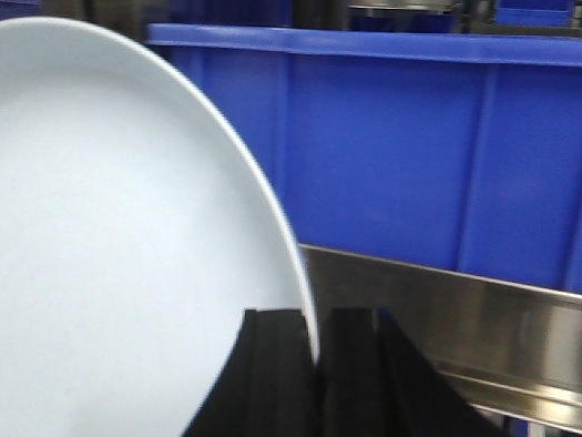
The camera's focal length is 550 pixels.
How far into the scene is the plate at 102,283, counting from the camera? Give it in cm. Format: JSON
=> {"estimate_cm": 16.2}
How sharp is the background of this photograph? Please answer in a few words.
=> Blurry and out of focus.
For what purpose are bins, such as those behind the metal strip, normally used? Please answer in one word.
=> Storage
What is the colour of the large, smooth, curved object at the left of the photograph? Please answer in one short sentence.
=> The curved object is white.
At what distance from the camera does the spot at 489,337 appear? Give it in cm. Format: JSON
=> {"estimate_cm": 35.3}
